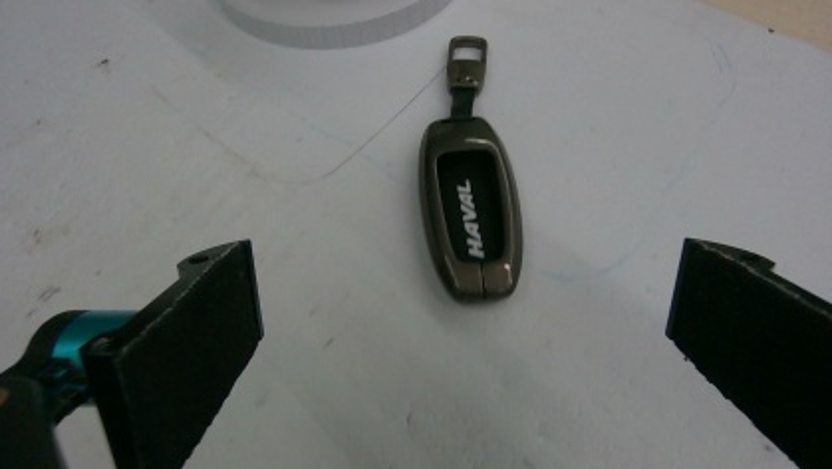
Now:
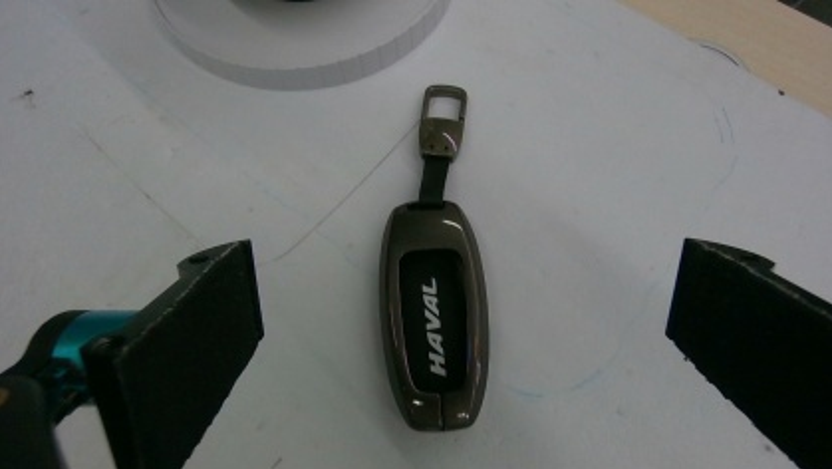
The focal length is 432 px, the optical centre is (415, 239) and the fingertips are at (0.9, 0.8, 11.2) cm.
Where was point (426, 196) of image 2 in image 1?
[457, 114]
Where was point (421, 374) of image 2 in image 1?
[462, 255]
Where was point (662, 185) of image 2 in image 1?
[668, 106]
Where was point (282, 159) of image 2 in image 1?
[326, 100]
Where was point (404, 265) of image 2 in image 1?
[441, 166]
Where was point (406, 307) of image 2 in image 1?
[444, 200]
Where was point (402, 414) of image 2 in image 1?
[446, 290]
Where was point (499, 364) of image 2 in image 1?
[532, 253]
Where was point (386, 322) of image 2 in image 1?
[427, 212]
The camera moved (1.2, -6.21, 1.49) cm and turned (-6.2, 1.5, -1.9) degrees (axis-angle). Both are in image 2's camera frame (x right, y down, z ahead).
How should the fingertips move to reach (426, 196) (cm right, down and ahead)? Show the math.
Match in image 1: (457, 114)
Lens distortion: small
With the camera's turn undone = (457, 114) rotated by (6.2, -1.5, 1.9) degrees = (452, 63)
Shift in y = 63 - 196 = -133 px
Pixels from centre = 63 - 239 = -176 px
Depth = (focal length * move down - pixels from centre * move ahead) / shift = (432 * (-6.21) - (-176) * 1.49) / (-133) = (-2682.72 - (-262.24)) / (-133) = -2420.48 / (-133) = 18.2 cm
Right of the camera = (x - centre x) * depth / focal length = (426 - 415) * 18.2 / 432 = 0.5 cm
Down from the camera = (y - centre y) * depth / focal length = (196 - 239) * 18.2 / 432 = -1.8 cm
From the fingertips = (right, down, depth) - fingertips = (0.5, -1.8, 18.2) - (0.9, 0.8, 11.2) = (-0.4, -2.6, 7.0) cm
If I closed now, would that point be between the fingertips? no
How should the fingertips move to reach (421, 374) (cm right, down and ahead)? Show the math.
Match in image 1: (462, 255)
Lens distortion: small
With the camera's turn undone = (462, 255) rotated by (6.2, -1.5, 1.9) degrees = (451, 210)
Shift in y = 210 - 374 = -164 px
Pixels from centre = 210 - 239 = -29 px
Depth = (focal length * move down - pixels from centre * move ahead) / shift = (432 * (-6.21) - (-29) * 1.49) / (-164) = (-2682.72 - (-43.21)) / (-164) = -2639.51 / (-164) = 16.1 cm
Right of the camera = (x - centre x) * depth / focal length = (421 - 415) * 16.1 / 432 = 0.2 cm
Down from the camera = (y - centre y) * depth / focal length = (374 - 239) * 16.1 / 432 = 5.0 cm
From the fingertips = (right, down, depth) - fingertips = (0.2, 5.0, 16.1) - (0.9, 0.8, 11.2) = (-0.7, 4.2, 4.9) cm
If I closed now, would that point be between the fingertips? no
